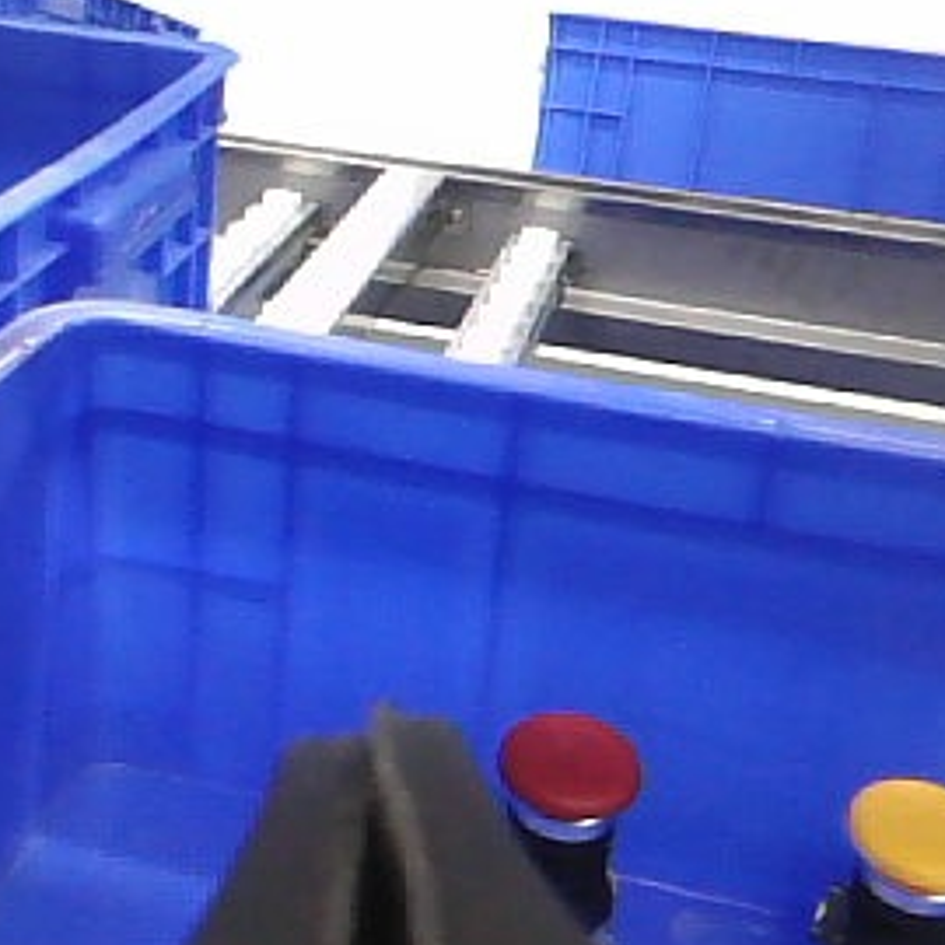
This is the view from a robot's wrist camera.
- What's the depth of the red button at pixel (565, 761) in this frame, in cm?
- Roughly 43.6 centimetres.
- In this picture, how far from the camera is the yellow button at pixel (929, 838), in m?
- Roughly 0.414 metres.
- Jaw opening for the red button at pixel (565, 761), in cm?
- Roughly 3.6 centimetres.
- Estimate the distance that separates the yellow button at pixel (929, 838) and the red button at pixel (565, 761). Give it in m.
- Roughly 0.088 metres.
